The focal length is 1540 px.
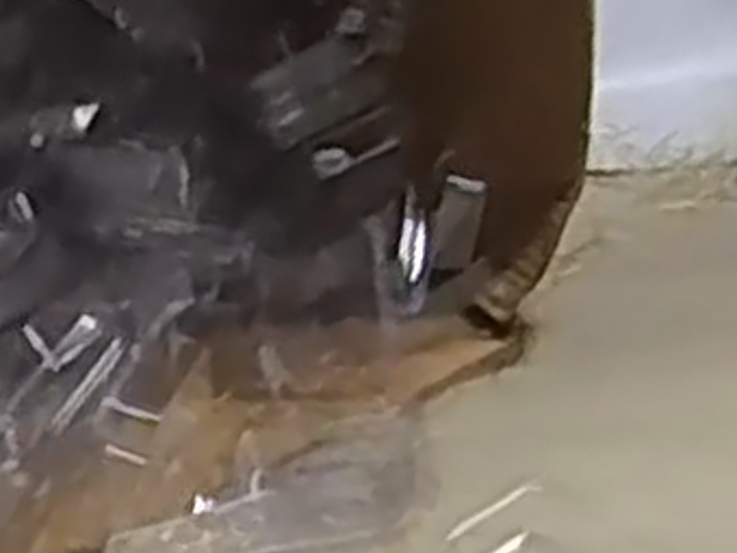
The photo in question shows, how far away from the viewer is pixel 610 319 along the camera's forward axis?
0.828 meters

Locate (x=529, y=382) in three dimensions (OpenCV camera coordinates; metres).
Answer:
(0.082, 0.054, 0.773)

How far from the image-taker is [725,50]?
1053 millimetres

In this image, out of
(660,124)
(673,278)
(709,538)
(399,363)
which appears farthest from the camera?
(660,124)

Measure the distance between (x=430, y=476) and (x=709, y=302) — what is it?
0.234 metres

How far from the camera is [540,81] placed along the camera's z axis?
0.734m

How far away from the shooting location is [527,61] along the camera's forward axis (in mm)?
729

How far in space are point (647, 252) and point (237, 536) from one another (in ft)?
1.098

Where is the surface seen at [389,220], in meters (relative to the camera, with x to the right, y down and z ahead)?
(0.010, -0.027, 0.751)

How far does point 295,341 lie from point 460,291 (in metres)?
0.093

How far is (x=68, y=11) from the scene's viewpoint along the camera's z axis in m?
0.729

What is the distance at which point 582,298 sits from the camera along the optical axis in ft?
2.776

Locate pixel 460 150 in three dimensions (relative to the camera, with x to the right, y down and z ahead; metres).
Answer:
(0.045, -0.061, 0.756)

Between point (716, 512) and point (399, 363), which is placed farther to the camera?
point (399, 363)

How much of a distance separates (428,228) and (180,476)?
165mm

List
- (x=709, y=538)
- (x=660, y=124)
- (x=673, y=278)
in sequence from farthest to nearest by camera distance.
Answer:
(x=660, y=124) → (x=673, y=278) → (x=709, y=538)

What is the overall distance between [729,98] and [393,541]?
47.7 cm

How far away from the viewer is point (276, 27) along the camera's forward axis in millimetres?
844

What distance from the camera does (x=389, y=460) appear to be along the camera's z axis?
2.309 ft

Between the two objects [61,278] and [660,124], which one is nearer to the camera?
[61,278]

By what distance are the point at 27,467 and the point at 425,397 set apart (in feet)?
0.632

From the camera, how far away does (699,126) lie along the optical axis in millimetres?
994
